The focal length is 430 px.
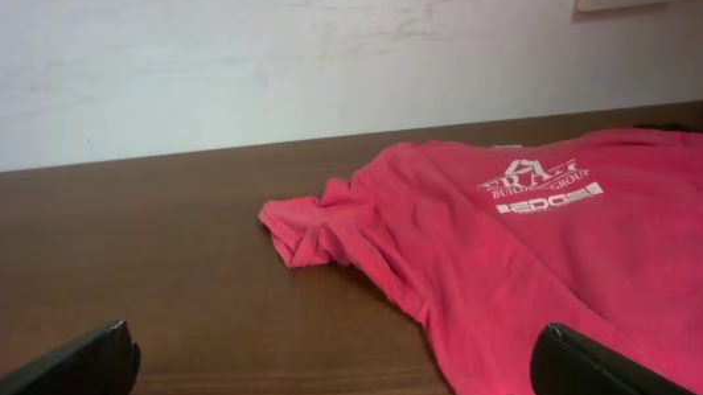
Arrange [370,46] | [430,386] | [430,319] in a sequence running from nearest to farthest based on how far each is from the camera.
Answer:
[430,386] < [430,319] < [370,46]

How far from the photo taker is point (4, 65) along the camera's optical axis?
543 mm

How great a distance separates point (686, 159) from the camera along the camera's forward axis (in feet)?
1.493

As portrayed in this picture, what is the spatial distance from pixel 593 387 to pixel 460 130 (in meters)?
0.559

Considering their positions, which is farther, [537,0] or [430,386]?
[537,0]

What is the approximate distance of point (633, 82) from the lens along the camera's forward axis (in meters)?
0.614

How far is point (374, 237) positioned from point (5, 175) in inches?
23.16

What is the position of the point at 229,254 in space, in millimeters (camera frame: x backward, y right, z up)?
(-404, -116, -54)

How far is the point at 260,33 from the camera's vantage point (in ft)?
1.790

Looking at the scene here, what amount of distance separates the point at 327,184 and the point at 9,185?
468 mm

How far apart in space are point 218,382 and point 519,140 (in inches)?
18.14

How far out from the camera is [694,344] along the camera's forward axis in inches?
10.76

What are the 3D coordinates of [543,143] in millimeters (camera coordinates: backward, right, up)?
(-557, 246, 70)

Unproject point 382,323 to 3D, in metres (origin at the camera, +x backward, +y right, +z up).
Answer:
(-0.319, 0.023, -0.092)

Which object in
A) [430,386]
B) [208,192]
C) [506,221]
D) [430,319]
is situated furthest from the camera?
[208,192]

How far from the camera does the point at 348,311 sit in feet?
1.090

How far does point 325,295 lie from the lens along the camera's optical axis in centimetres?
34.8

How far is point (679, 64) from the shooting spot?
603mm

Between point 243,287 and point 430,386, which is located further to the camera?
point 243,287

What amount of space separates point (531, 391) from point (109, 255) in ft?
1.270

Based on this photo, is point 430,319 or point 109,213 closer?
point 430,319

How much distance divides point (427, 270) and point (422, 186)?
0.425 ft

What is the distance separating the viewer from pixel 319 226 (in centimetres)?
38.8
